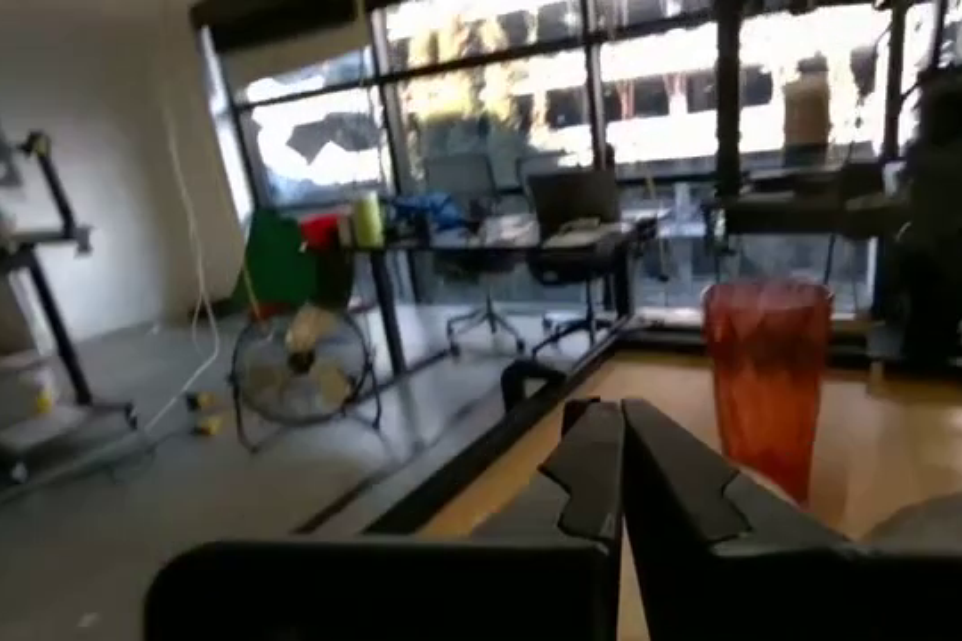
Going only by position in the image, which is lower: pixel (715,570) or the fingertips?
pixel (715,570)

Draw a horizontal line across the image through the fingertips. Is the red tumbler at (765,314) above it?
yes

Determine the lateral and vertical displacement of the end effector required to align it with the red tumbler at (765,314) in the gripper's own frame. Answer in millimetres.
126 mm to the right, then 70 mm down

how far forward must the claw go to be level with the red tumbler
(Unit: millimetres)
274 mm

